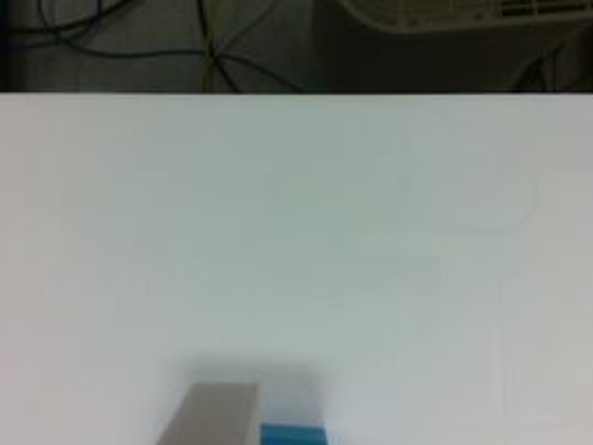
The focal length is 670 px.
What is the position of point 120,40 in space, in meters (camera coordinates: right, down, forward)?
(-0.306, -0.316, 1.180)

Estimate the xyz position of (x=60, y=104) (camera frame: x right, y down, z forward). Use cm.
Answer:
(-10.6, -5.3, 30.7)

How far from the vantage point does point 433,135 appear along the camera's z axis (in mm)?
308

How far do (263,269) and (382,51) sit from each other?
0.67 metres

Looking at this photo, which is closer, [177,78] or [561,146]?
[561,146]

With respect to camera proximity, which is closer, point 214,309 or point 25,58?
point 214,309

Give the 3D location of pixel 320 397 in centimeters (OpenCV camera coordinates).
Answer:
(1.1, 8.0, 30.8)

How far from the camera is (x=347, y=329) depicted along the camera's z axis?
0.31 meters

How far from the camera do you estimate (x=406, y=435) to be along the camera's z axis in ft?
1.01

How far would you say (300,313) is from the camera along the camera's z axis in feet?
1.01

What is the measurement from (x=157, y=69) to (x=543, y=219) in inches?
38.60

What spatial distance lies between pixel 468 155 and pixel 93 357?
7.61 inches

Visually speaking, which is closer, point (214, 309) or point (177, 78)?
point (214, 309)

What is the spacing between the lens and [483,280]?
308 millimetres

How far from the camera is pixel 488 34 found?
865mm

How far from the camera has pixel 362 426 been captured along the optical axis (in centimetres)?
30.8

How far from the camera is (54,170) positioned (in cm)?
30.7

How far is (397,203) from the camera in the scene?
308mm

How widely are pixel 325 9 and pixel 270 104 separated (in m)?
0.63

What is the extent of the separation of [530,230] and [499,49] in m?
0.69

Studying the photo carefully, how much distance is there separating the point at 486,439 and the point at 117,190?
201 mm
